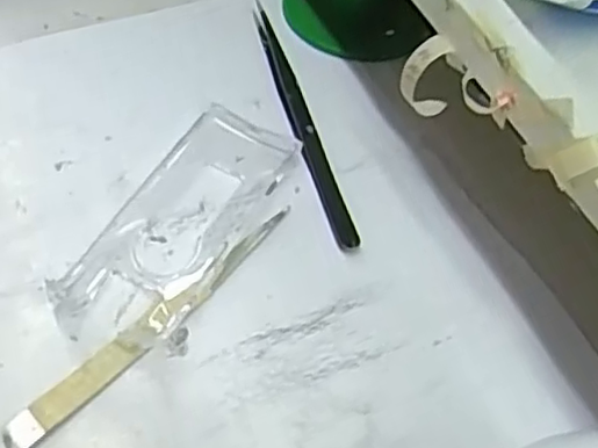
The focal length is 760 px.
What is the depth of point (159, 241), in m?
0.281
